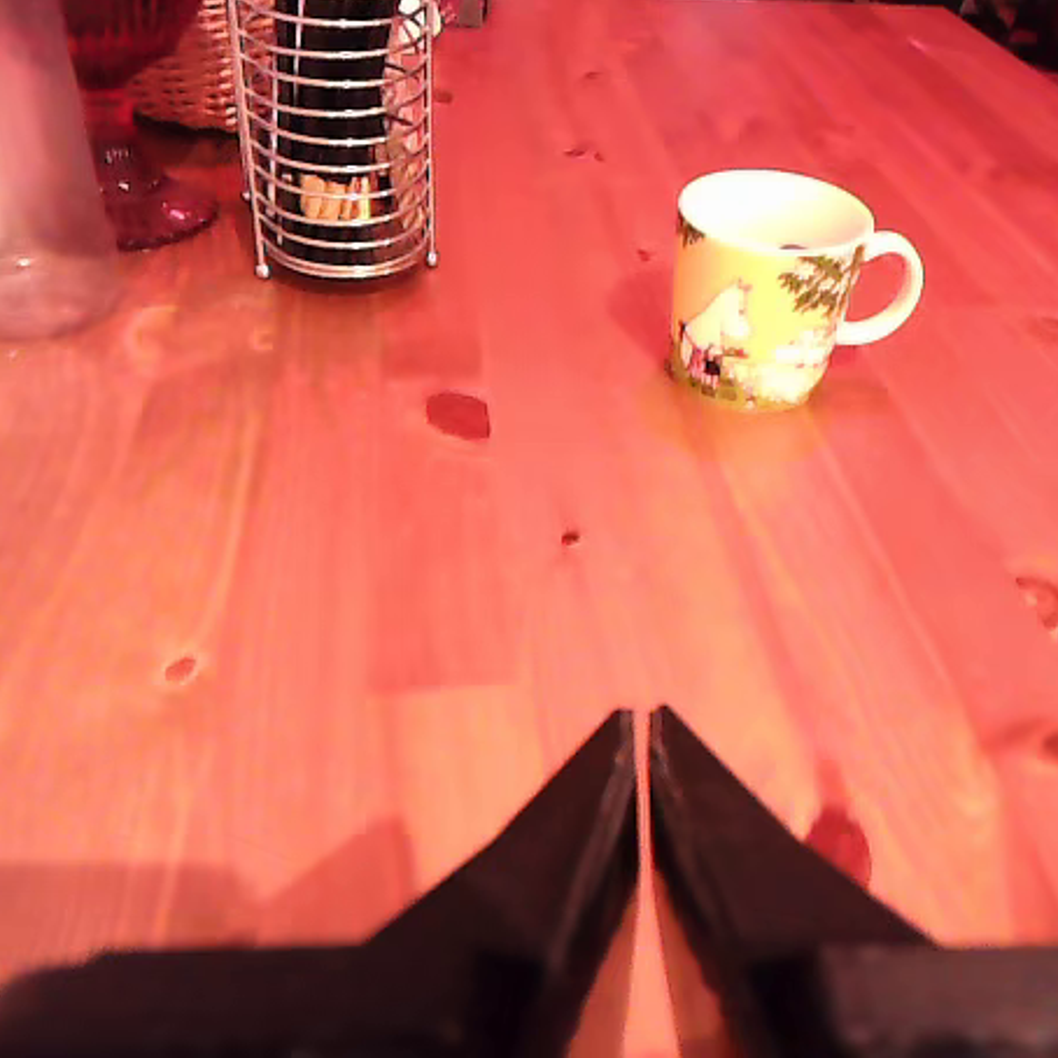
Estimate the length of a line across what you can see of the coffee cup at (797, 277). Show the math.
Physical span ≈ 10.2 cm
Edges: (791, 404), (803, 176)
Span in pixels = √((803 − 791)² + (404 − 176)²) = 228 px
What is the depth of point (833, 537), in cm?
39.7
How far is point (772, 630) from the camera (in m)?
0.36
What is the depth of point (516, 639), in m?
0.34
